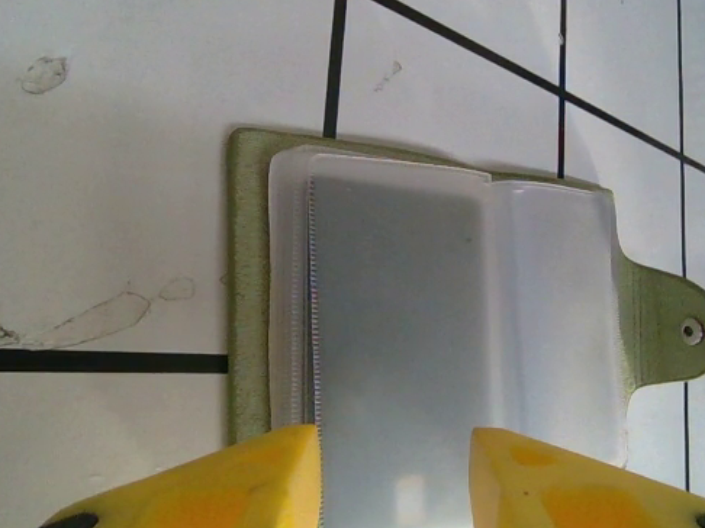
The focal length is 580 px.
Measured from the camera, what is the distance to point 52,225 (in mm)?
107

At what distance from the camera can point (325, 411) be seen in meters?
0.13

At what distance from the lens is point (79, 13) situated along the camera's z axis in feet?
0.36

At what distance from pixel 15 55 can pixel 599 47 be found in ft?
0.68

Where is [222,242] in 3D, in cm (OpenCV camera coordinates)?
(-2.8, -0.5, 12.6)

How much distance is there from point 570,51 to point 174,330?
17.8 cm

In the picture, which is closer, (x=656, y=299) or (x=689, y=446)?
(x=656, y=299)

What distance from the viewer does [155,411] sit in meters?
0.12

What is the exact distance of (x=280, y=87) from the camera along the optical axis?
0.446 feet

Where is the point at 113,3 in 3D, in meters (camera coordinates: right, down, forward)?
(-0.047, -0.052, 0.114)

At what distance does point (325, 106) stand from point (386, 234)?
0.118 feet

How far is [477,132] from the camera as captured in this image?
17.7cm

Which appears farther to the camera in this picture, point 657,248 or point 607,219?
point 657,248

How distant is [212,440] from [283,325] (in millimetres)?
28

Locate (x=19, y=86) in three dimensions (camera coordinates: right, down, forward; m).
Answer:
(-0.059, -0.032, 0.104)

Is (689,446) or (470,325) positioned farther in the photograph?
(689,446)

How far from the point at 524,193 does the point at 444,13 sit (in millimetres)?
60

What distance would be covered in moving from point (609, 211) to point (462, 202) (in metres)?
0.08

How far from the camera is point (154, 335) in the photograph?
116 millimetres

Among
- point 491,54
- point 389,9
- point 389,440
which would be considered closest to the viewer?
point 389,440

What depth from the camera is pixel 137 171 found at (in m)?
0.12

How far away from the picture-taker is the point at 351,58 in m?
0.15

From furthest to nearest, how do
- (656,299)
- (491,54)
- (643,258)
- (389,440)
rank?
(643,258)
(656,299)
(491,54)
(389,440)
